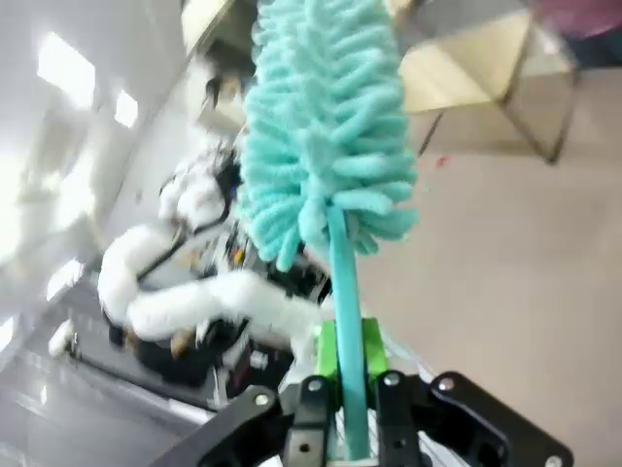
real distance the point at <523, 241> to the point at <30, 257> - 4.01 metres
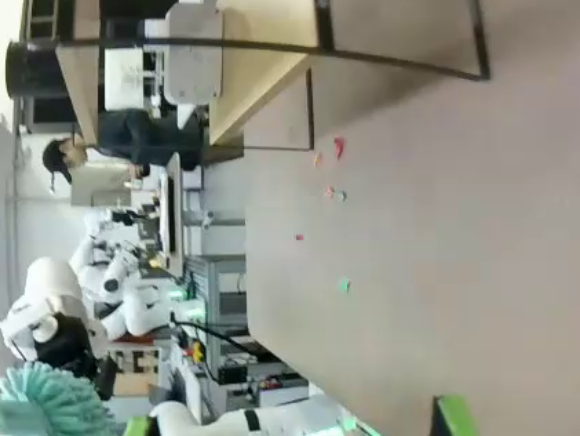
real distance the point at <459, 162> to the point at <211, 265> - 2.07 metres
